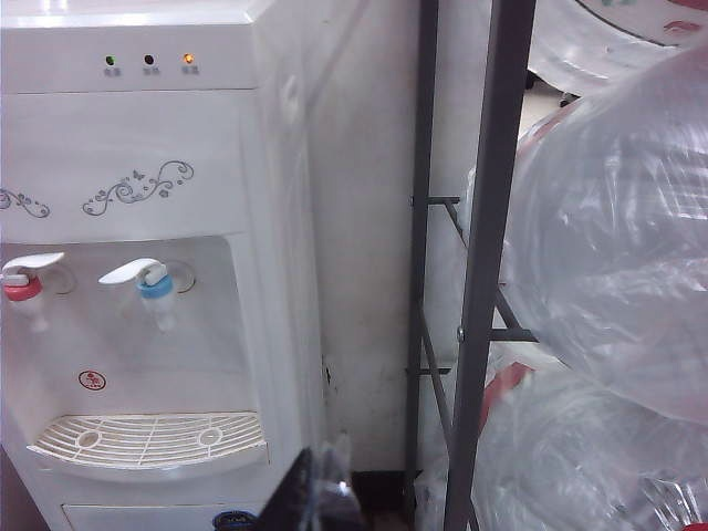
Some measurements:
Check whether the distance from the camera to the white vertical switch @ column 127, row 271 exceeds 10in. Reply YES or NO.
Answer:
YES
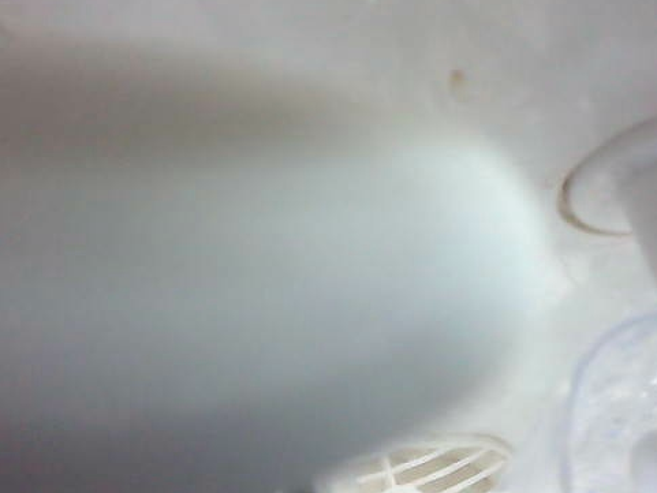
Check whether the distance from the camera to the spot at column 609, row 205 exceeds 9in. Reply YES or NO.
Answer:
NO
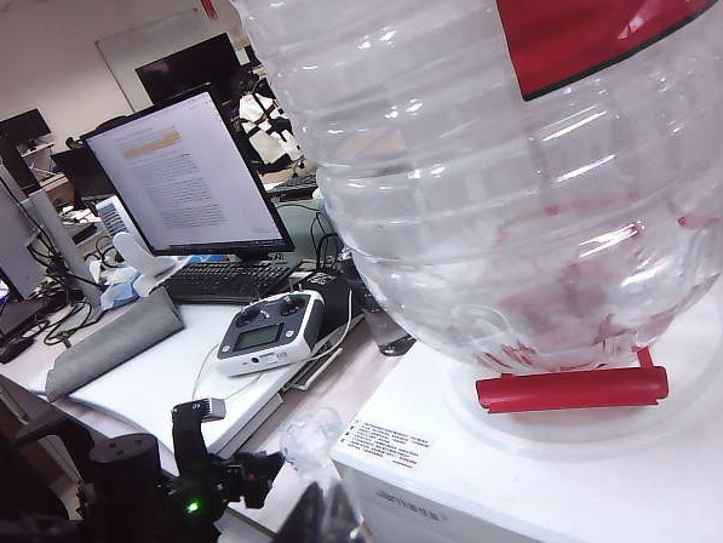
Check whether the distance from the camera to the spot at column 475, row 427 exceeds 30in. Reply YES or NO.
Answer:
NO
